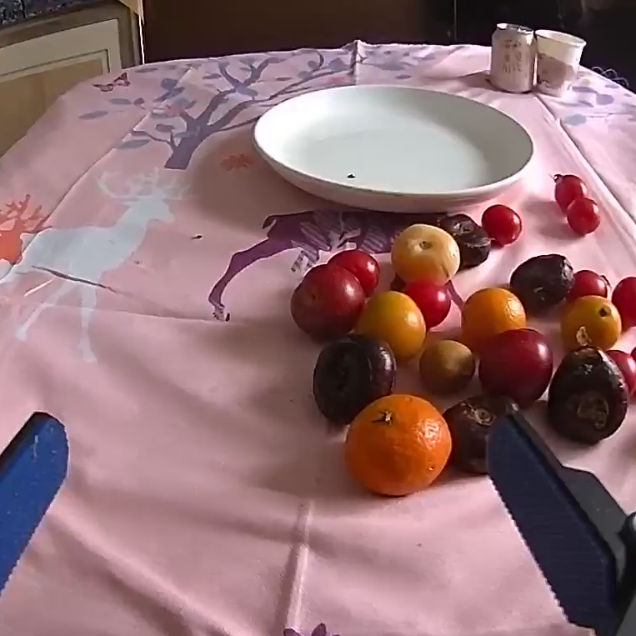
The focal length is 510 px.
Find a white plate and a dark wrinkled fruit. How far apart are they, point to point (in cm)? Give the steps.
White plate: at (364, 146), depth: about 48.3 cm
Dark wrinkled fruit: at (355, 368), depth: about 23.8 cm
Offset across the image: about 17.6 cm
Depth offset = 48.3 - 23.8 = 24.5 cm
Straight-line distance = sqrt(offset across the image^2 + depth offset^2) = sqrt(17.6^2 + 24.5^2) = 30.2 cm
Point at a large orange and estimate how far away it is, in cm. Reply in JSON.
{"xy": [397, 447], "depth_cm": 19.3}
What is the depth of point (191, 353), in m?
0.29
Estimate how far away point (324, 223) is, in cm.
39.3
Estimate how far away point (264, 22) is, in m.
1.29
